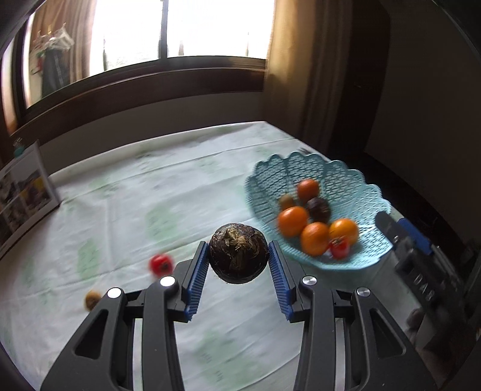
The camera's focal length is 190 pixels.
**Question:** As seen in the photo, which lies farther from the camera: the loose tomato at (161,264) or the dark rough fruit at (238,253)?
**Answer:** the loose tomato

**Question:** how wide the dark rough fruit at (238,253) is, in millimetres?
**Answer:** 37mm

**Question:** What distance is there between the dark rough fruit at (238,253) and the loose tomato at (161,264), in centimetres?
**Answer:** 11.0cm

